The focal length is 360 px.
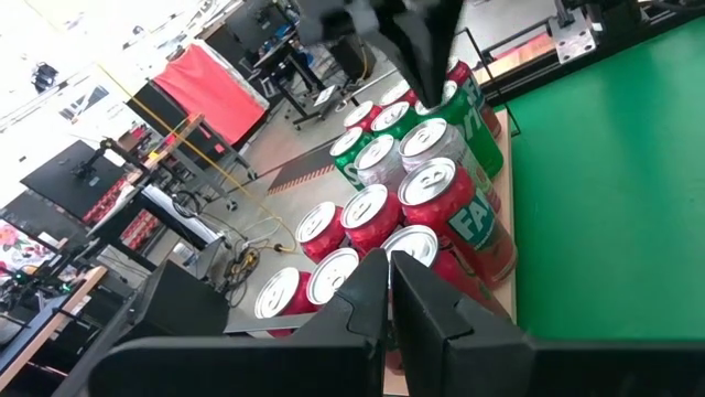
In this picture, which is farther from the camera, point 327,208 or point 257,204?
point 257,204

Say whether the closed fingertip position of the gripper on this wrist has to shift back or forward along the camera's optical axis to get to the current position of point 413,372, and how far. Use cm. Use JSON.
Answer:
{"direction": "back", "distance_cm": 3.0}

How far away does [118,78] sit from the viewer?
15.715ft

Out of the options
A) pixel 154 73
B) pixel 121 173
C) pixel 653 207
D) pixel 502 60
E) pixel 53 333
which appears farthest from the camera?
pixel 154 73

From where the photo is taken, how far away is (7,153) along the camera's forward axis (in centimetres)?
408.7

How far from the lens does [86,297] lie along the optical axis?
2358 millimetres

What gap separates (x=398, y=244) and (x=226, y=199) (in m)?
4.348

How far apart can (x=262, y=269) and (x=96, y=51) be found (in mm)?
4164

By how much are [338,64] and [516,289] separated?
4.439 meters

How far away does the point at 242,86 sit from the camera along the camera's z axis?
5.415 meters

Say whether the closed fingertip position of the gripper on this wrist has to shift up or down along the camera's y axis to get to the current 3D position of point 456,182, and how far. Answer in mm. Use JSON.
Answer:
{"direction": "up", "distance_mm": 34}

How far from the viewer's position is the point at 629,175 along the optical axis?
0.375 m

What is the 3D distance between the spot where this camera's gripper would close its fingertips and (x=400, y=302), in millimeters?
23

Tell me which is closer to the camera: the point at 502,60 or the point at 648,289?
the point at 648,289

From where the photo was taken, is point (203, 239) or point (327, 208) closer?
point (327, 208)

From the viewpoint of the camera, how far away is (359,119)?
50.5 centimetres

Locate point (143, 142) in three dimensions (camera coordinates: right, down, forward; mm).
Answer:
(-2956, -817, 4939)

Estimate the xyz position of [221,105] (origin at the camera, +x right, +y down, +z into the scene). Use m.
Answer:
(-1.971, -1.417, 5.243)

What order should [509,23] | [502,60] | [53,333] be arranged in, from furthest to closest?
[509,23]
[53,333]
[502,60]

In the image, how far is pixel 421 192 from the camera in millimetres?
297

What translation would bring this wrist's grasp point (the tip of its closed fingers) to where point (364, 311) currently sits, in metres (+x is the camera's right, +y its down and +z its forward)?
(-0.009, 0.001, -0.043)

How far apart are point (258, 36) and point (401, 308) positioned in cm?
423.8

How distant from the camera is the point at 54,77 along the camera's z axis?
444.0 centimetres

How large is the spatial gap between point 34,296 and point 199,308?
48.33 inches

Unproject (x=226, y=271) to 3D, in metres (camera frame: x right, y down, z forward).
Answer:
(-1.097, 0.598, 3.022)

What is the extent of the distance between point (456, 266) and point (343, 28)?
208 millimetres

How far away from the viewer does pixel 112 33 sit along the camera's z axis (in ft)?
15.444
